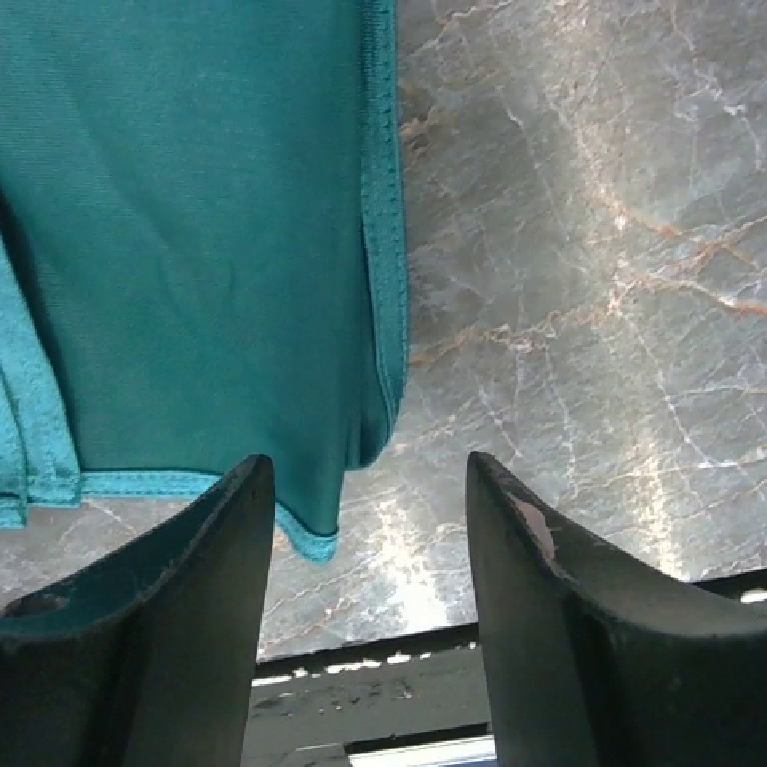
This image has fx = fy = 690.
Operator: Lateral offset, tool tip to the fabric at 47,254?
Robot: Left: 3 inches
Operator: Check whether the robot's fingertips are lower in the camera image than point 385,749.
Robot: No
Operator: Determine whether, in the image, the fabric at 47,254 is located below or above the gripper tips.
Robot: Above
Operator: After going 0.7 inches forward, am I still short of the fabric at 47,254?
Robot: Yes
